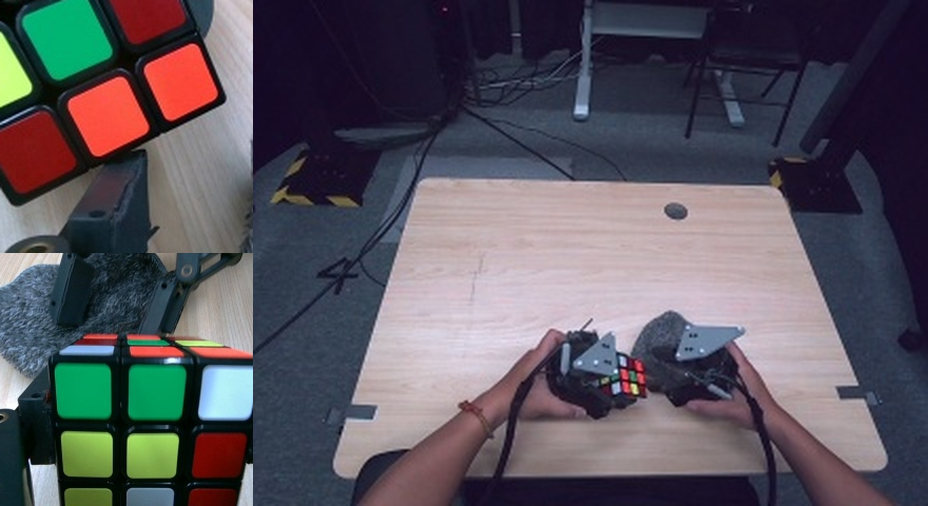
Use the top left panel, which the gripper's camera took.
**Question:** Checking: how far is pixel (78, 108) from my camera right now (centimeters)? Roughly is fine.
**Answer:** 10 cm

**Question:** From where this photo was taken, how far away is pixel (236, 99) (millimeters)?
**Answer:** 170 mm

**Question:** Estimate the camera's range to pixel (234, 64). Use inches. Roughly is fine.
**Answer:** 7 in

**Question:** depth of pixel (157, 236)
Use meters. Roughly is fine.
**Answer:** 0.14 m

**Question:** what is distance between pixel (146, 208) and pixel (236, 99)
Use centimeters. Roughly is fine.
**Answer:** 9 cm

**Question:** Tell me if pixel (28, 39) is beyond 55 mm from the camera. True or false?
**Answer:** True

